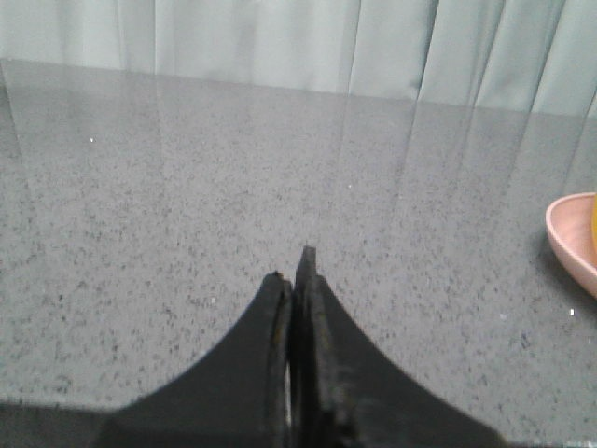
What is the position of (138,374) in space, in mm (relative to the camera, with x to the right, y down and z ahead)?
(-69, 73, 197)

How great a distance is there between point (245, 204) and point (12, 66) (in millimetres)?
585

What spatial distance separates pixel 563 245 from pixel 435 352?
115mm

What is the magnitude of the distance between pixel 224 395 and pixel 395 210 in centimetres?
31.8

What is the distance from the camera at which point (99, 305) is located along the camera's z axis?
0.23m

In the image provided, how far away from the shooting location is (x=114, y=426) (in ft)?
0.17

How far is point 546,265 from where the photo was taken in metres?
0.31

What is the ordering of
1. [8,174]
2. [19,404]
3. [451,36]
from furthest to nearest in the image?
[451,36] > [8,174] > [19,404]

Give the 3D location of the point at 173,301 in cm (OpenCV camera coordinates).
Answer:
(-6.6, 5.2, 24.2)

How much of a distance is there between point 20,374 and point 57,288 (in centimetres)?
5.9

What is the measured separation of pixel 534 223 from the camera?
36.9cm

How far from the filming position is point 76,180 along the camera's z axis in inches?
14.47

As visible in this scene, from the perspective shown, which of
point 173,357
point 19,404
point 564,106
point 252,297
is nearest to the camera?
point 19,404

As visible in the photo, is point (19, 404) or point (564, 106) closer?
point (19, 404)

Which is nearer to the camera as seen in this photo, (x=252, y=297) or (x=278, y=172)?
(x=252, y=297)

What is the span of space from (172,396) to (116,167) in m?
0.37

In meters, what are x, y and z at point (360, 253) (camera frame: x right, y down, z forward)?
(0.041, 0.033, 0.303)

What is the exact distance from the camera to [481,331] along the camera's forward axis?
9.53 inches

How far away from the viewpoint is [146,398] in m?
0.06

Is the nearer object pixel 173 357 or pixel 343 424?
pixel 343 424

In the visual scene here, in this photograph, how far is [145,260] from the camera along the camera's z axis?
0.898ft

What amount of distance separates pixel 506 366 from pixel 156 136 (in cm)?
38.9

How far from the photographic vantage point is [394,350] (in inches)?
8.79
